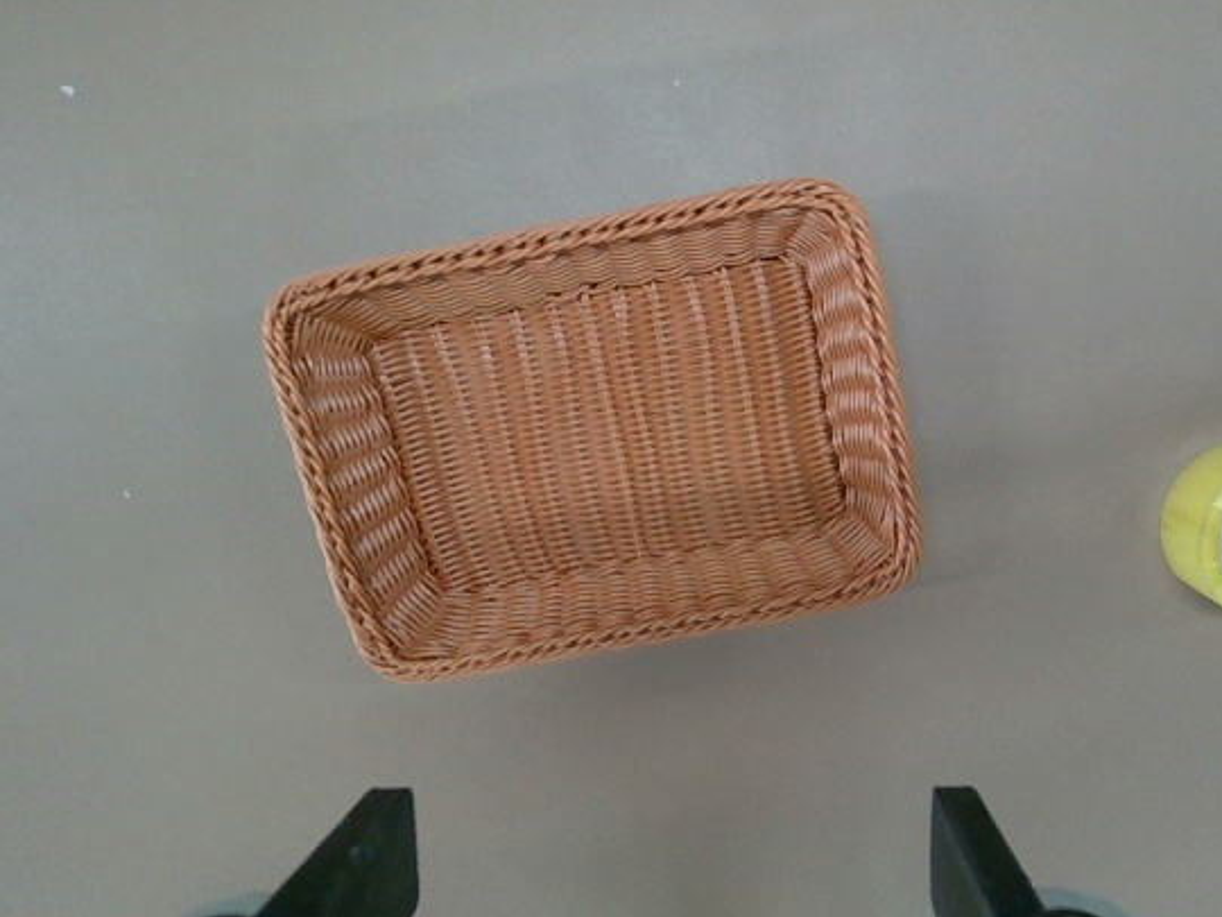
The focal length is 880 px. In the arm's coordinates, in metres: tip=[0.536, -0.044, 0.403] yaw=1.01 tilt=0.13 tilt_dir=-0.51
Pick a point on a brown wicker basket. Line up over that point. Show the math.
Brown wicker basket: pixel (605, 431)
Where the gripper would land: (710, 437)
Error right in the image ≈ -0.066 m
Error up in the image ≈ 0.006 m
Image right, in the arm's axes = (cos(yaw), sin(yaw)) = (cos(1.01), sin(1.01)) = (0.532, 0.847)
Image up, in the arm's axes = (-sin(yaw), cos(yaw)) = (-0.847, 0.532)
Move = error right * image right + error up * image up = -0.066 * (0.532, 0.847) + 0.006 * (-0.847, 0.532) = (-0.040, -0.053) m
Target = tip + move = (0.536, -0.044) + (-0.040, -0.053) = (0.496, -0.097) m
Distance to move = sqrt((-0.040)^2 + (-0.053)^2) = 0.066 m
Lined up before moving (within 0.02 m)? 0.066 >= 0.02, so no
